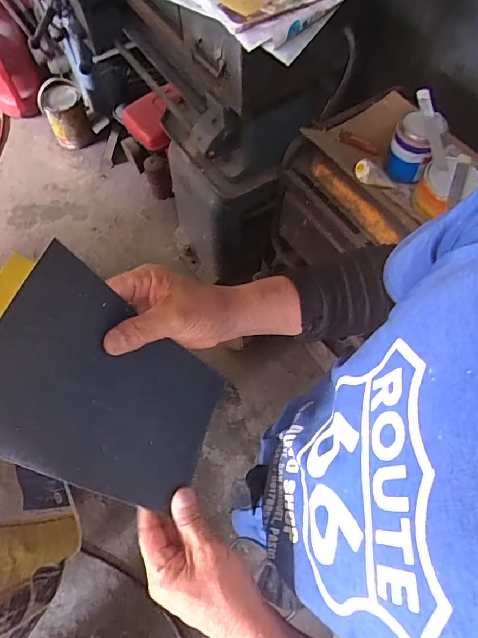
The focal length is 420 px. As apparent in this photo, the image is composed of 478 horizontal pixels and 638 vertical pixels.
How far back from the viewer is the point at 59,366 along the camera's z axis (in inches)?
12.14

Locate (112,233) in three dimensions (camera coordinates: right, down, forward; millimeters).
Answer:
(-533, -361, 1797)

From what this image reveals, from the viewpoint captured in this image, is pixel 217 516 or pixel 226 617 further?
pixel 217 516

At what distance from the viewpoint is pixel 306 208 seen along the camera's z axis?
3.658 ft

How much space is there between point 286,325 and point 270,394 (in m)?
1.111

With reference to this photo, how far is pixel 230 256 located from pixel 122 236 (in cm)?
52.9

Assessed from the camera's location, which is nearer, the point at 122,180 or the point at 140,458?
the point at 140,458

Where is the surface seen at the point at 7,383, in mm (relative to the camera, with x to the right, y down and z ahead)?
(-151, 42, 278)

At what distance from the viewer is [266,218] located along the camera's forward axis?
144.1 cm

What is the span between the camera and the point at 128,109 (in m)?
1.486

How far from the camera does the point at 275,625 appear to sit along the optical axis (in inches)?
12.96

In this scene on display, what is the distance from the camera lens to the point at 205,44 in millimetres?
880

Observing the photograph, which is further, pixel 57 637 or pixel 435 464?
pixel 57 637

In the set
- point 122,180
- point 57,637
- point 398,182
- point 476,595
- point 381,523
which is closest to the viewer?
point 476,595

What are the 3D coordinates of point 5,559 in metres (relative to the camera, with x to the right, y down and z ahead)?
(-0.327, 0.336, 0.595)

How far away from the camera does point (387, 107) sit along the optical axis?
1126 millimetres

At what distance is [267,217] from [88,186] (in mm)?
921

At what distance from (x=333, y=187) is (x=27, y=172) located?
1505mm

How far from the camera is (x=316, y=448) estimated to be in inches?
13.57

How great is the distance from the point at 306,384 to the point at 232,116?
91.7 centimetres

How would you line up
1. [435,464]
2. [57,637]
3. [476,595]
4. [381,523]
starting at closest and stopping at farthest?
[476,595] → [435,464] → [381,523] → [57,637]

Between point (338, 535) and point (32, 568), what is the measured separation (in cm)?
59.3

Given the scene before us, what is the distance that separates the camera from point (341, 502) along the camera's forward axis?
0.283m
